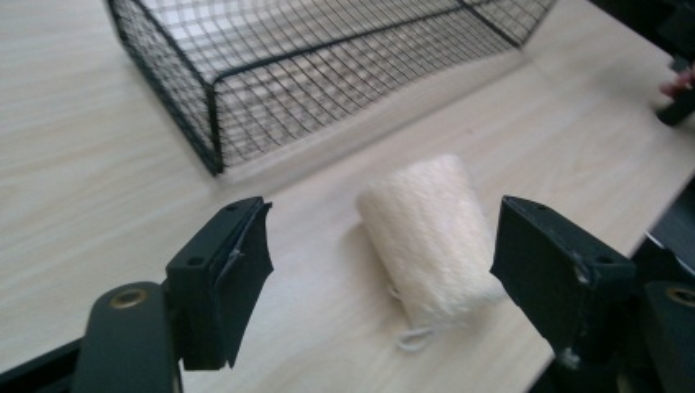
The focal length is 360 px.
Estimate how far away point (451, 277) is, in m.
0.16
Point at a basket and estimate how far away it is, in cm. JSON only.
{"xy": [264, 77], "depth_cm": 28.2}
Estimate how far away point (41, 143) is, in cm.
21.1
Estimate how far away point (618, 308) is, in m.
0.07
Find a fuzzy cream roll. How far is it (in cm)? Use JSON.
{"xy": [418, 208], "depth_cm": 17.3}
